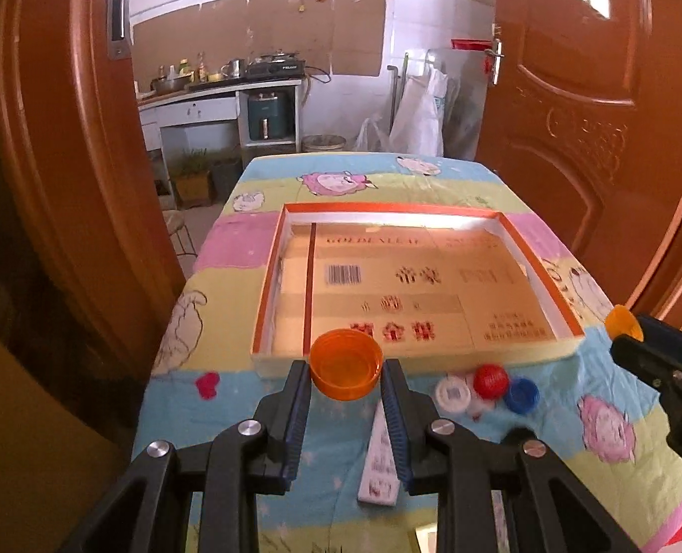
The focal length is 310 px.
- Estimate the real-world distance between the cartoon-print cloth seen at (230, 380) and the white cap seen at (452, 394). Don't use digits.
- seven inches
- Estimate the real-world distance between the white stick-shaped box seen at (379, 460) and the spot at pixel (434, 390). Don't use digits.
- three inches
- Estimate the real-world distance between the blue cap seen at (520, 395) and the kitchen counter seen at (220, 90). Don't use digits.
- sixty-eight inches
